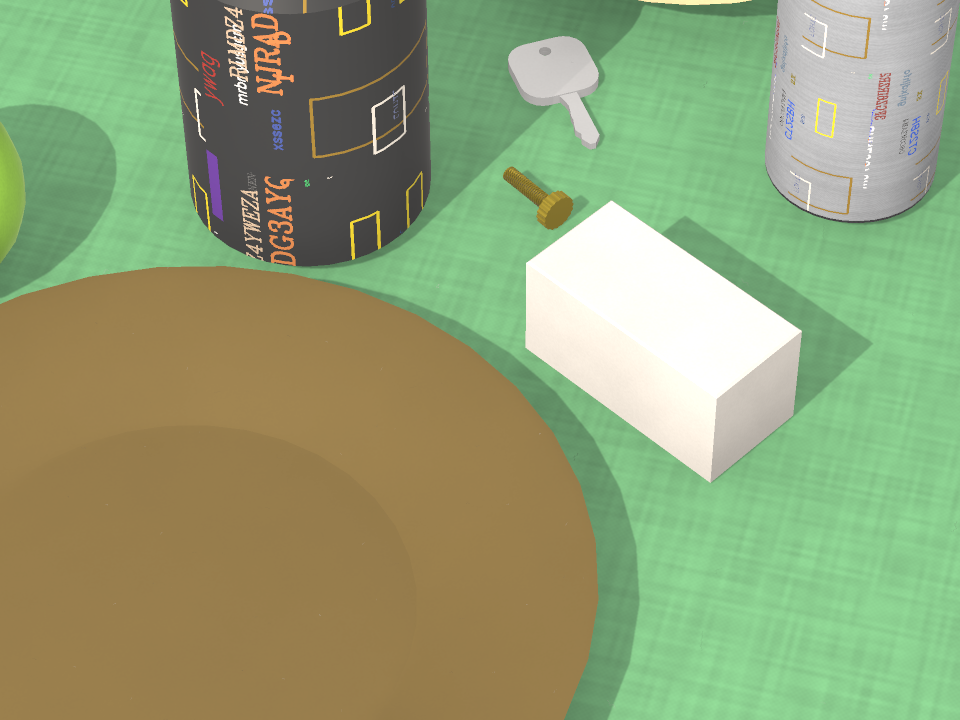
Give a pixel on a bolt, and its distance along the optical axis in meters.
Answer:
(547, 204), 0.949 meters

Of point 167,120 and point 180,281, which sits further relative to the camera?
point 167,120

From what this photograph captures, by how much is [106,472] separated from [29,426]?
2.7 cm

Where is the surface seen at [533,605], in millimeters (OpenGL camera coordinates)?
(14, -66, -842)

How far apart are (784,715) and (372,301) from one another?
6.97 inches

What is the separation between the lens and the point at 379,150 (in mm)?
914

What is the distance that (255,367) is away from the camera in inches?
35.67

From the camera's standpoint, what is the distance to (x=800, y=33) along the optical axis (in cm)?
90.9

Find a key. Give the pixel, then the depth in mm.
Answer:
(558, 79), 997 mm

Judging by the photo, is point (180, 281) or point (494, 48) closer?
point (180, 281)

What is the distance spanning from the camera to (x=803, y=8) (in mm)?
901

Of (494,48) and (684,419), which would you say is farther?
(494,48)

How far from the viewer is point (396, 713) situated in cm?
82.9

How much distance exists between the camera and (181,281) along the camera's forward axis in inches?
36.16

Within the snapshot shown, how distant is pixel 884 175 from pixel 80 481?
0.846ft

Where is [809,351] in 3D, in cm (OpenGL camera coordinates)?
(9.8, 0.3, -92.3)

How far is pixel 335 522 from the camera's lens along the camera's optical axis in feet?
2.872

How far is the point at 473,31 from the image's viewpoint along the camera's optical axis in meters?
1.017

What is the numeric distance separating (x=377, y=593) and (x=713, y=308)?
126 millimetres
